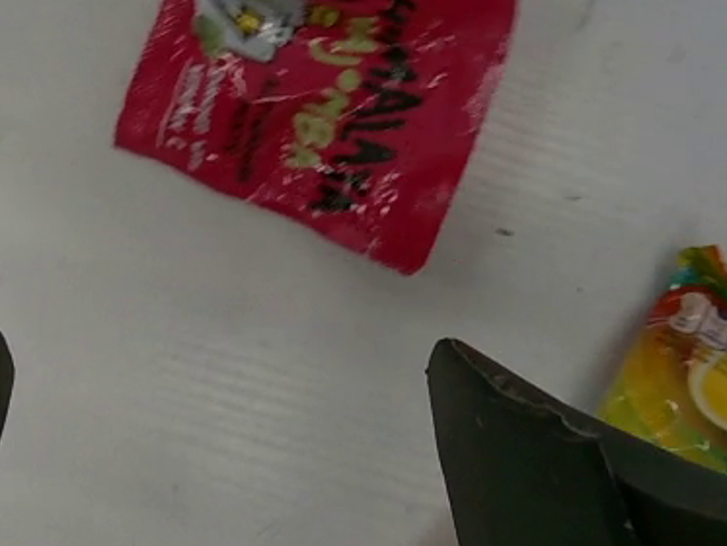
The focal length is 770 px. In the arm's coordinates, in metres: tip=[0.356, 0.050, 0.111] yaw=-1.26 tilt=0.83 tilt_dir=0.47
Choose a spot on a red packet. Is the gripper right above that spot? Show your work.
Red packet: pixel (330, 112)
Where the gripper would land: (282, 301)
Offset right in the image ≈ 0.014 m
Offset up in the image ≈ 0.057 m
Image right, in the arm's axes = (cos(yaw), sin(yaw)) = (cos(-1.26), sin(-1.26)) = (0.306, -0.952)
Image up, in the arm's axes = (-sin(yaw), cos(yaw)) = (0.952, 0.306)
Move = offset right · image right + offset up · image up = 0.014 · (0.306, -0.952) + 0.057 · (0.952, 0.306) = (0.059, 0.004) m
Target = tip + move = (0.356, 0.050) + (0.059, 0.004) = (0.415, 0.054) m
Distance to move = √(0.059² + 0.004²) = 0.059 m
Lined up (within 0.02 m)? 0.059 ≥ 0.02, so no
